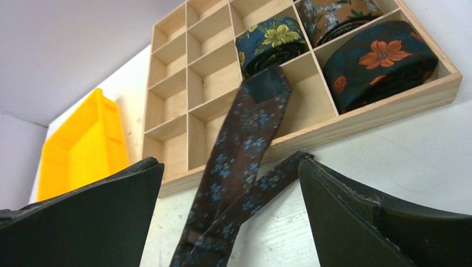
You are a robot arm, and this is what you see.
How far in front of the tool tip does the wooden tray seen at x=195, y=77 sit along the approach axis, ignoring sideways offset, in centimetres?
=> 30.9cm
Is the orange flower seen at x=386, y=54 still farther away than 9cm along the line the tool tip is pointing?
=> yes
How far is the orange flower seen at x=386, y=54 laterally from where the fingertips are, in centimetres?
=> 16.3cm to the right
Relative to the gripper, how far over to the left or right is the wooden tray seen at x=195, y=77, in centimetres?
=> 7.2cm to the left
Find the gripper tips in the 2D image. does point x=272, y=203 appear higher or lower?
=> lower
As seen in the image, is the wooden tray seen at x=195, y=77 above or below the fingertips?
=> above
